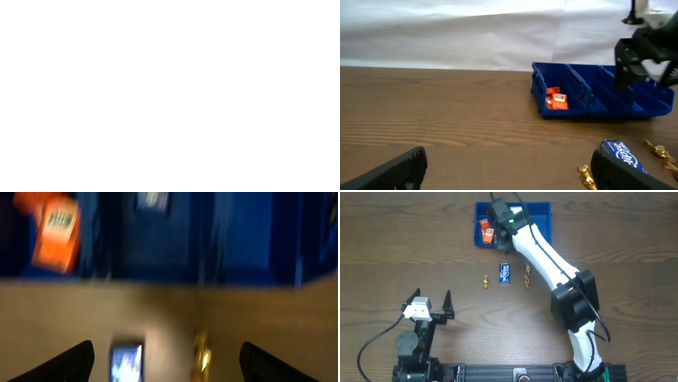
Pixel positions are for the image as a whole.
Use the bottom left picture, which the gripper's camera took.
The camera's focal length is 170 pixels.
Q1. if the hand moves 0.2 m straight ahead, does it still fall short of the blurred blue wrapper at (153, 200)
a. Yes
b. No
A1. b.

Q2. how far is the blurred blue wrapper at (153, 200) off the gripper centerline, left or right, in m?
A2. 0.020 m to the left

